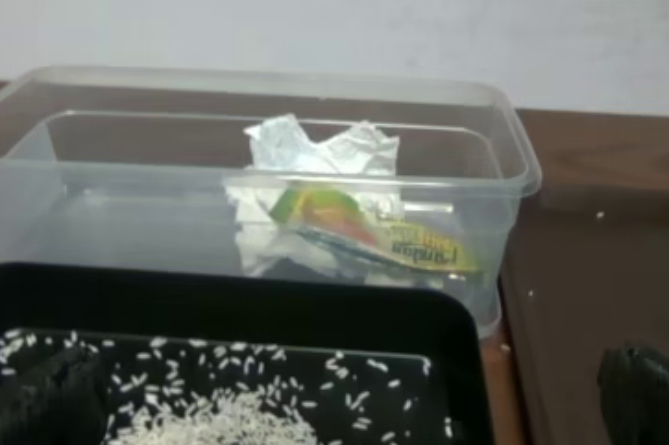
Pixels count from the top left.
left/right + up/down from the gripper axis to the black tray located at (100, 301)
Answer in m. 0.137 m left; 0.141 m down
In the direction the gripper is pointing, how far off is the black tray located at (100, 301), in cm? 19.0 cm
